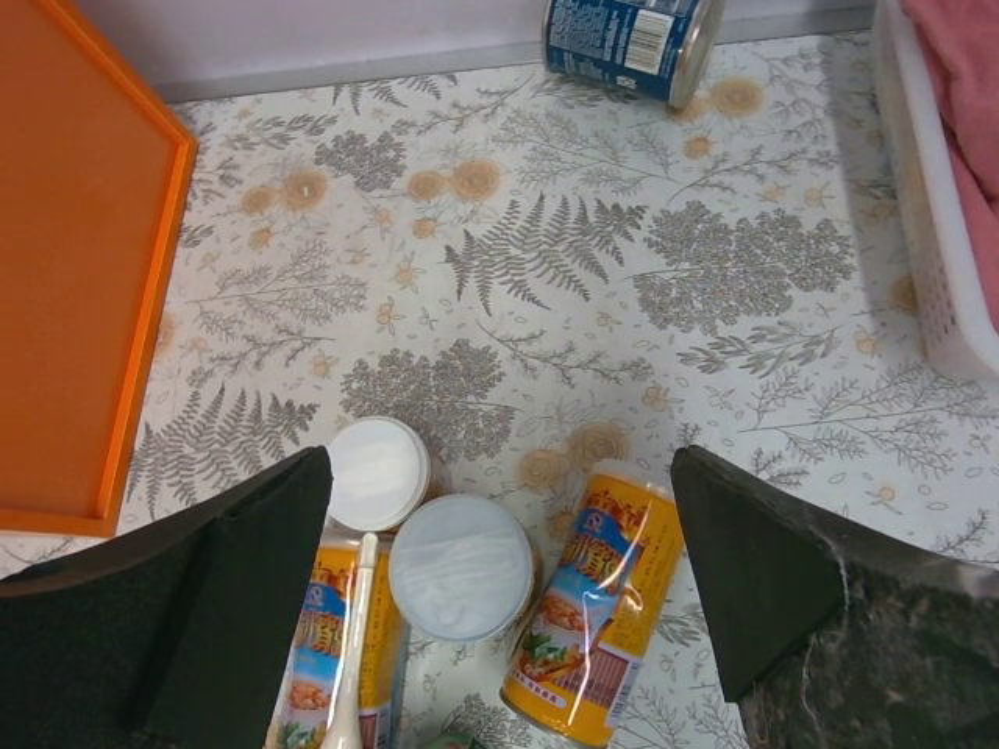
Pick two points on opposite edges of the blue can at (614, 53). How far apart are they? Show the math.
Actual span ≈ 12.0 cm
Edge pixels: (545, 53), (709, 53)
Span in the image = 709 - 545 = 164 px
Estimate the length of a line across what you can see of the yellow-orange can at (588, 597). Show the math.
Actual span ≈ 6.0 cm
Edge pixels: (551, 581), (654, 625)
Span in the image = sqrt((654 - 551)^2 + (625 - 581)^2) = 112 px
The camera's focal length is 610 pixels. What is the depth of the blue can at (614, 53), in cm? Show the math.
Depth = focal length * actual span / span in the image = 610 * 12.0 / 164 = 44.6 cm
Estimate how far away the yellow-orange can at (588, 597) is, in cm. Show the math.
Depth = focal length * actual span / span in the image = 610 * 6.0 / 112 = 32.7 cm
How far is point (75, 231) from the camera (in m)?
0.423
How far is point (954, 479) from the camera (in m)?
0.373
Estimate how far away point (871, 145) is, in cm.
45.0
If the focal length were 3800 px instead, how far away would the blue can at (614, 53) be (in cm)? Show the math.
Depth = focal length * actual span / span in the image = 3800 * 12.0 / 164 = 278.0 cm
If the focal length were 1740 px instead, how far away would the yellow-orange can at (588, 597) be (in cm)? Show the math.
Depth = focal length * actual span / span in the image = 1740 * 6.0 / 112 = 93.2 cm
